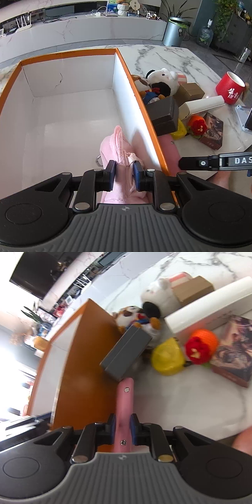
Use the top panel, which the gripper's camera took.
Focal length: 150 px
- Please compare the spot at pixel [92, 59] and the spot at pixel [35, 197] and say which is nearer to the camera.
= spot at pixel [35, 197]
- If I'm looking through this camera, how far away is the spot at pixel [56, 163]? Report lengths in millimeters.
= 243
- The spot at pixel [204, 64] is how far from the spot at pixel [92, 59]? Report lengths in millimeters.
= 577
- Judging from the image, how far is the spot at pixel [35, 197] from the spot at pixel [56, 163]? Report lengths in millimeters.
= 206
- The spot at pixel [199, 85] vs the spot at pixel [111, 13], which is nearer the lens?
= spot at pixel [199, 85]
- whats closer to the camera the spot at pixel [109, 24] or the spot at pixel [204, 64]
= spot at pixel [204, 64]
